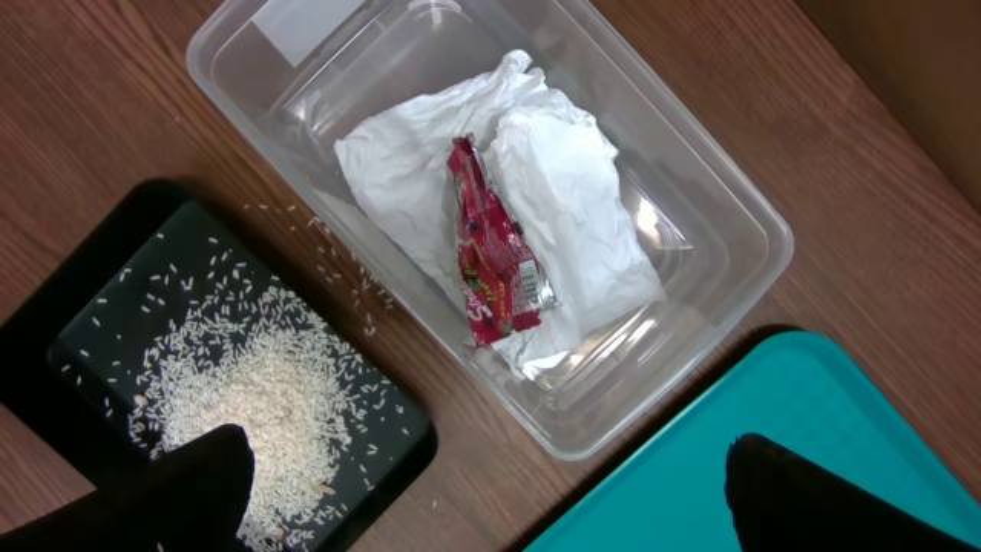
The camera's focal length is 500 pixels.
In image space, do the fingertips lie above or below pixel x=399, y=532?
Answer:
The fingertips appear above pixel x=399, y=532 in the camera image.
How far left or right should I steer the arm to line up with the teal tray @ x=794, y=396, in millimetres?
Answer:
Should be 234 mm right.
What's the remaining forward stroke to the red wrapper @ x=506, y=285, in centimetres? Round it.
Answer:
I'd say 22 cm.
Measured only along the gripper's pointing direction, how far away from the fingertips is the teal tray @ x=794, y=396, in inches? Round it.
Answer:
The teal tray @ x=794, y=396 is 9 in ahead.
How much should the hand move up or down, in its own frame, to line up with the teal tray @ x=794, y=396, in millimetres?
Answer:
The gripper should go 179 mm down.
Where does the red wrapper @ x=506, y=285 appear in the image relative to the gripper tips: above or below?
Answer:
The red wrapper @ x=506, y=285 appears above the gripper tips in the image.
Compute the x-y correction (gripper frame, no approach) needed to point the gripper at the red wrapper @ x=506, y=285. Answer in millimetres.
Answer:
It's 9 mm right and 75 mm down.
